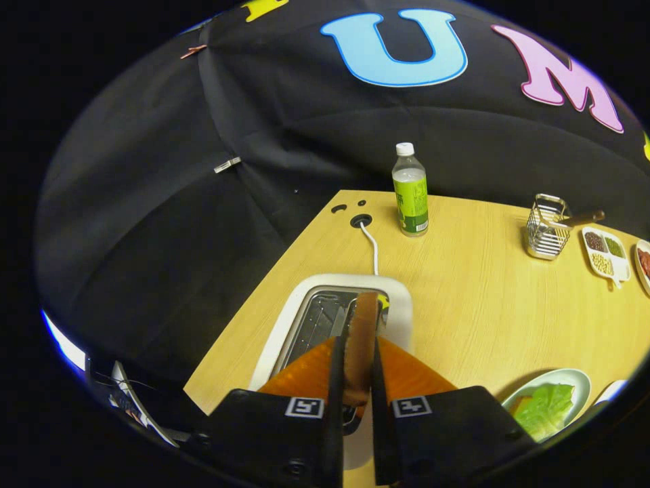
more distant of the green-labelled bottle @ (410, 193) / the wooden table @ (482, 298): green-labelled bottle
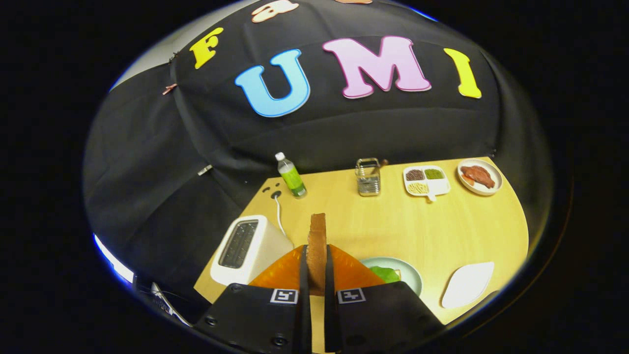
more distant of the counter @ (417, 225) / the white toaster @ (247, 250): counter
